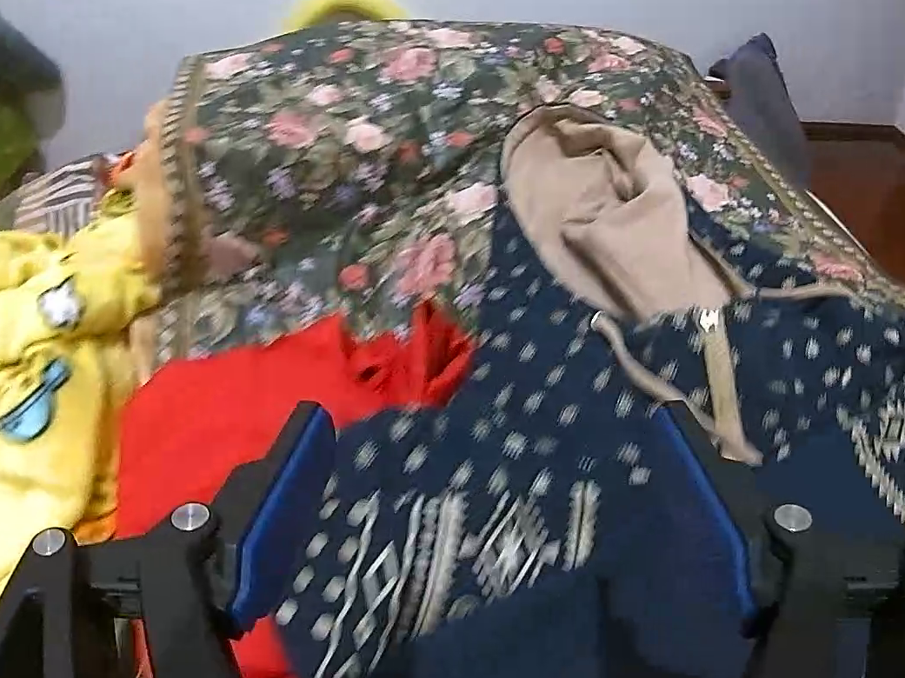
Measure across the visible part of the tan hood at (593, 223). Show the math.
True span: about 11.8 cm
Edges: (535, 251), (680, 184)
Span in the image = sqrt((680 - 535)^2 + (251 - 184)^2) = 160 px
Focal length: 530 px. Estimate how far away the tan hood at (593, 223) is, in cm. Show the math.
Depth = focal length * true span / span in the image = 530 * 11.8 / 160 = 39.1 cm
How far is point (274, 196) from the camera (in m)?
0.446
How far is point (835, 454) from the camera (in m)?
0.248
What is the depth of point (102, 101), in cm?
117.0
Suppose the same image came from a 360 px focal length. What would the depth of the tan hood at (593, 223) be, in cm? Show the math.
Depth = focal length * true span / span in the image = 360 * 11.8 / 160 = 26.6 cm
